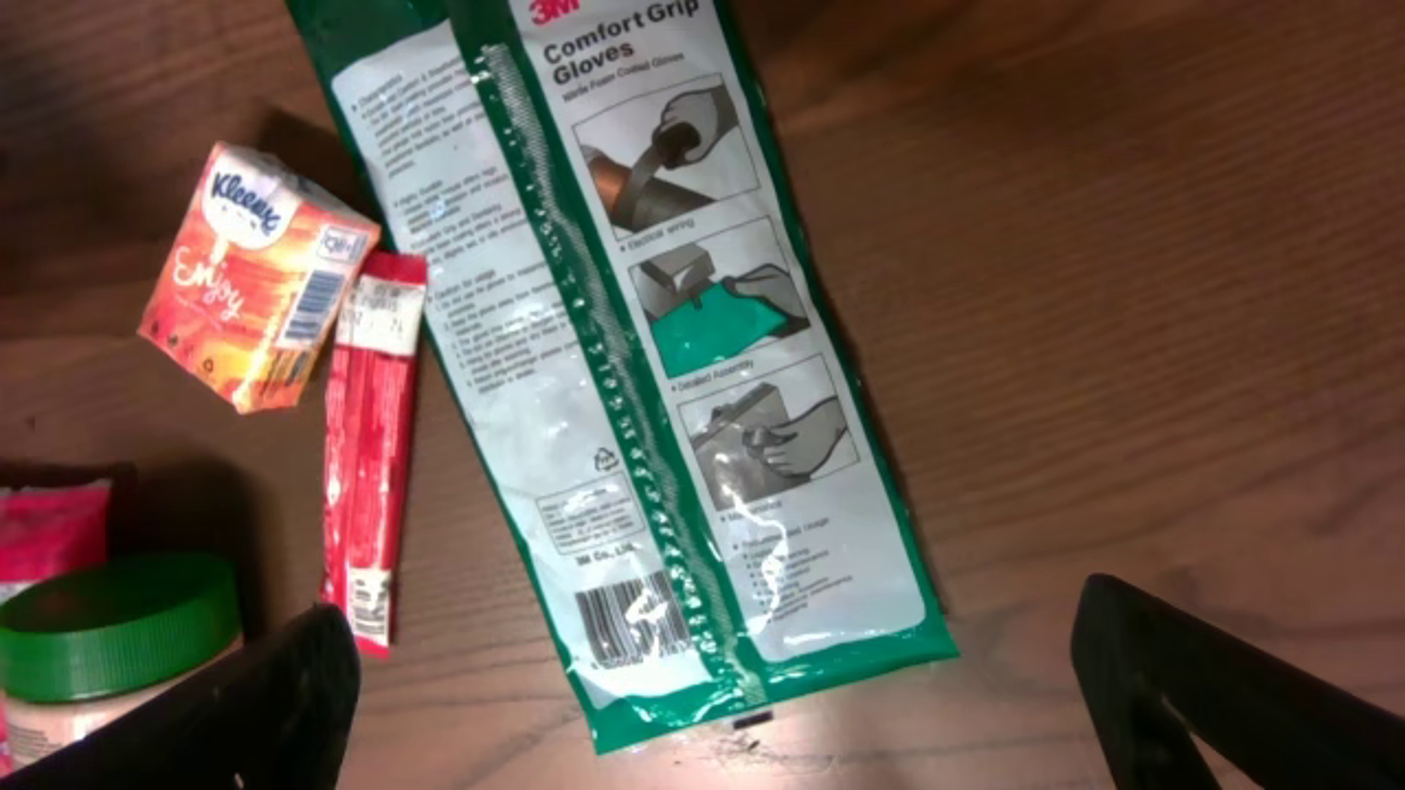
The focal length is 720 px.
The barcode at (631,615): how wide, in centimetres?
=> 3.5 cm
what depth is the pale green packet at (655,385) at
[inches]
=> 9.3 in
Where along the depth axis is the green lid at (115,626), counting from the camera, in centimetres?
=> 22.6 cm
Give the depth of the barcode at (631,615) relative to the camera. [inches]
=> 10.0 in
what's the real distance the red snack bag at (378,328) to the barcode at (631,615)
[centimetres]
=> 13.3 cm
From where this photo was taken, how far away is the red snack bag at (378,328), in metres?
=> 0.243 m
